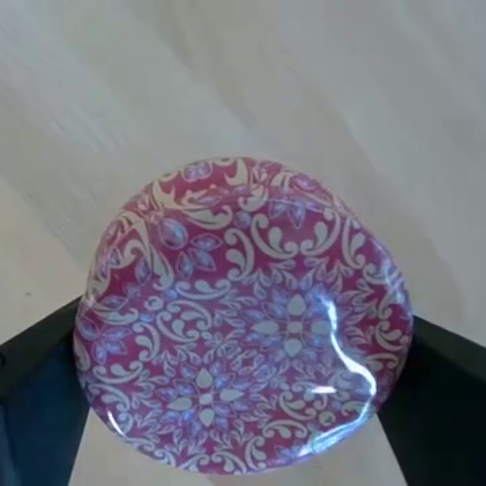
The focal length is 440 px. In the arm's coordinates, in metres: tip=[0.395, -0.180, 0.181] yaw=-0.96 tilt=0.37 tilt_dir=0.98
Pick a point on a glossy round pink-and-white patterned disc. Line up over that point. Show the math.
Glossy round pink-and-white patterned disc: at (243, 313)
Spot straight below the gripper: (233, 314)
Error right in the picture ≈ 0.003 m
Error up in the picture ≈ 0.006 m
Picture right, in the arm's axes = (cos(yaw), sin(yaw)) = (cos(-0.96), sin(-0.96)) = (0.574, -0.819)
Picture up, in the arm's axes = (-sin(yaw), cos(yaw)) = (0.819, 0.574)
Move = error right × picture right + error up × picture up = 0.003 × (0.574, -0.819) + 0.006 × (0.819, 0.574) = (0.007, 0.001) m
Goal = tip + move = (0.395, -0.180) + (0.007, 0.001) = (0.402, -0.179) m
Distance to move = √(0.007² + 0.001²) = 0.007 m
Lined up before the move (within 0.02 m)? 0.007 < 0.02, so yes
